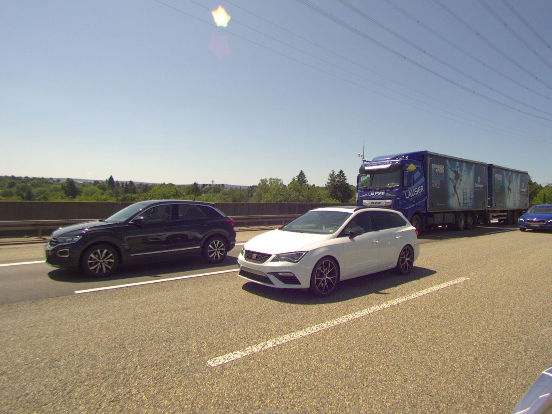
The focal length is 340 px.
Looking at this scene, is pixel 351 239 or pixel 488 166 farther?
pixel 488 166

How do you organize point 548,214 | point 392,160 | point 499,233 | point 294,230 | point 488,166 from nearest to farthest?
1. point 294,230
2. point 392,160
3. point 499,233
4. point 548,214
5. point 488,166

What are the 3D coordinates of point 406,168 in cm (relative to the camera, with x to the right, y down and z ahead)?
(579, -165, 1510)

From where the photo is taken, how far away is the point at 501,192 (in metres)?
22.4

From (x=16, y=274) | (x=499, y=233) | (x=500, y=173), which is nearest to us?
(x=16, y=274)

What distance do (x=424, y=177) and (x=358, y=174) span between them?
3037mm

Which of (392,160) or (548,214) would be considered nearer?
(392,160)

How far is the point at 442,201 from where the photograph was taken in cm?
1716

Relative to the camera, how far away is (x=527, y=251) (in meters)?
10.5

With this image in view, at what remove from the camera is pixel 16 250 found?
10405 mm

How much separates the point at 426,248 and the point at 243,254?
7.50 metres

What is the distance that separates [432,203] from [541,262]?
8.09m

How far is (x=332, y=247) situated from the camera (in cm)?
567

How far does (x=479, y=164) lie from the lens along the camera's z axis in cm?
2024

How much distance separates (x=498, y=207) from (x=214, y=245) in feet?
68.3

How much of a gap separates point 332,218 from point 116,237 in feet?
14.6

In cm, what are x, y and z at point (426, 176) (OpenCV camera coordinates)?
(721, -142, 1634)

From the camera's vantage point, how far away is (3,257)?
29.9 feet

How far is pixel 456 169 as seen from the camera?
18076 mm

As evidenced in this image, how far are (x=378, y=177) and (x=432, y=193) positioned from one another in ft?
8.67

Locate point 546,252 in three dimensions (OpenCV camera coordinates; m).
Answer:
(8.18, 1.33, 10.31)

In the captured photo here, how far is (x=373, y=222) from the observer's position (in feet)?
21.8

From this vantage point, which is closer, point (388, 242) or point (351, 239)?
point (351, 239)
